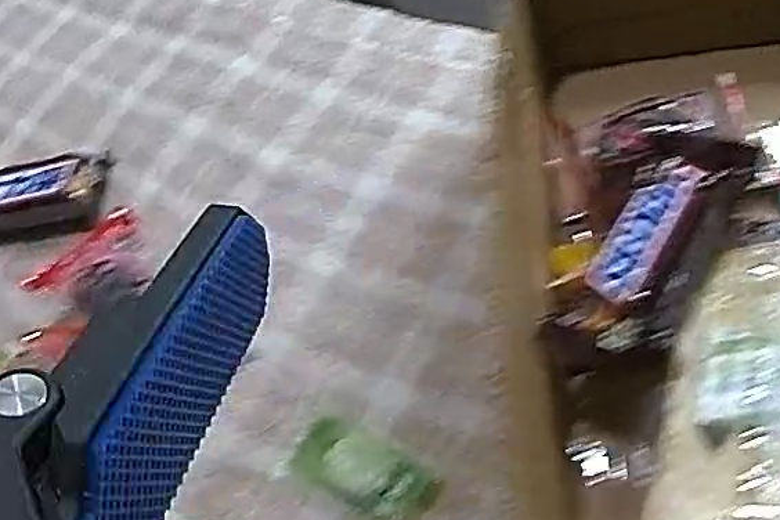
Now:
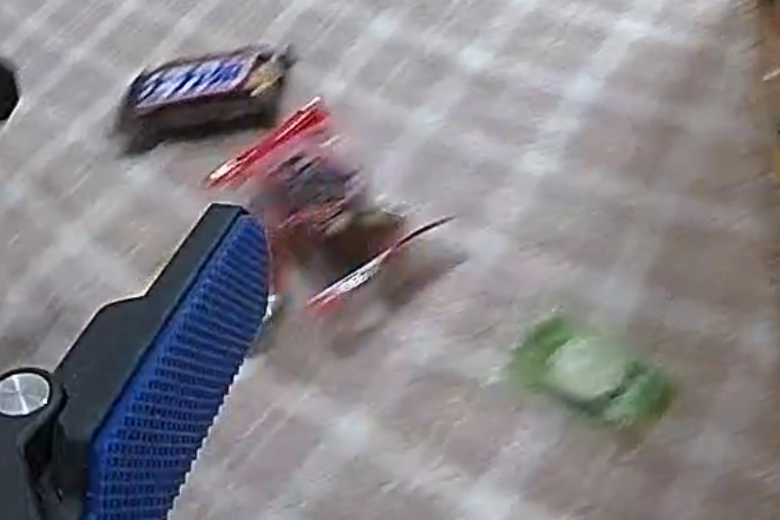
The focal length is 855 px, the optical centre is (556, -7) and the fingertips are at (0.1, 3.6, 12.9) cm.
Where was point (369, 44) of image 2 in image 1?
[181, 145]
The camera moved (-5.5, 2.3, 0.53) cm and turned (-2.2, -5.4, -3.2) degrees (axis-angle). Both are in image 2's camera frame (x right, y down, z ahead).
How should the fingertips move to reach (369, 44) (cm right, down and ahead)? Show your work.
Match in image 1: (181, 145)
Lens distortion: too large to triangulate
Estimated depth ≈ 35.5 cm
Right of the camera ≈ -7.9 cm
Down from the camera ≈ 2.2 cm
From the fingertips = (right, down, depth) − fingertips = (-7.9, 2.2, 35.5) − (0.1, 3.6, 12.9) = (-8.0, -1.4, 22.6) cm
Between the fingers? no
